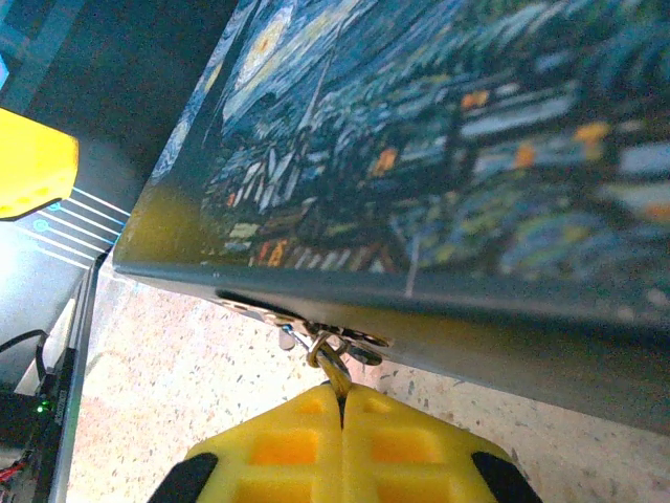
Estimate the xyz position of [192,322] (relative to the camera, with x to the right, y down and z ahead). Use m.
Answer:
(-0.090, 0.042, 0.256)

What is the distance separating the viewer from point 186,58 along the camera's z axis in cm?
59.5

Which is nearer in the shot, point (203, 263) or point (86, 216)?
point (203, 263)

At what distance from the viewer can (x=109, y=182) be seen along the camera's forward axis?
61.9cm

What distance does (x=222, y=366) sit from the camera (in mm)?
203

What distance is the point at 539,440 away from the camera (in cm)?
8.7

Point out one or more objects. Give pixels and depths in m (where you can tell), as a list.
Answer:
- tin box (471, 126)
- padlock (332, 362): 0.091 m
- latch (314, 337)

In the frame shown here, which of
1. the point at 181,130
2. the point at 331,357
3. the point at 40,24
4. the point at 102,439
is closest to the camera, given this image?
the point at 331,357

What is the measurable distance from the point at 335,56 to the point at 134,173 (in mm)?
653

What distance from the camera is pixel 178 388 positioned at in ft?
0.751

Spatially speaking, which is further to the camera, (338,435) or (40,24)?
(40,24)

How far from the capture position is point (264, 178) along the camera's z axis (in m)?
0.064

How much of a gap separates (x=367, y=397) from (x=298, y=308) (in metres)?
0.037

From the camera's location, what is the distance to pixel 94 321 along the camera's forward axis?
46.2cm

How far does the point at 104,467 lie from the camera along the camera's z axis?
0.853 feet

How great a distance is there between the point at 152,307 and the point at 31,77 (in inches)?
16.66

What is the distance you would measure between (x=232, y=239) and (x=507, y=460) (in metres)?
0.053

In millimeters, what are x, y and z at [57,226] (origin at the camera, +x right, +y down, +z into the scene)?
(-422, -44, 612)
